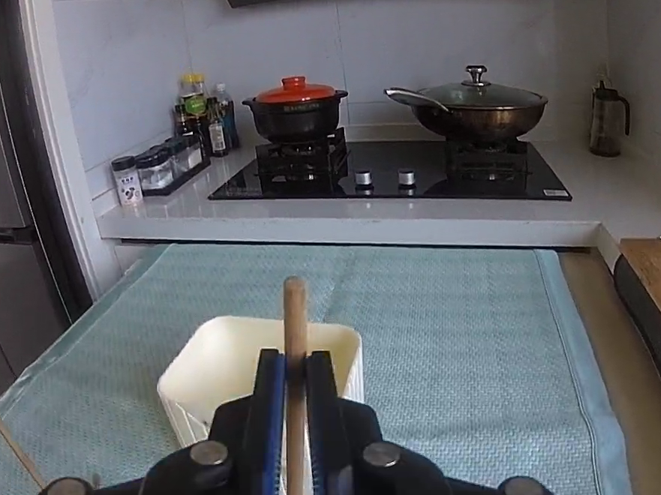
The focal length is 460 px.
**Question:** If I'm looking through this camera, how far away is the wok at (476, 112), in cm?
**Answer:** Estimated at 83.5 centimeters.

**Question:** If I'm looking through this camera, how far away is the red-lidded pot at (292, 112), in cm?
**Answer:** Estimated at 101.1 centimeters.

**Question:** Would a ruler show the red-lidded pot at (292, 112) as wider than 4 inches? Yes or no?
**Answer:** Yes.

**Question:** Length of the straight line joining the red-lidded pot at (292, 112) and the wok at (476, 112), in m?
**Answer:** It comes to 0.404 meters.

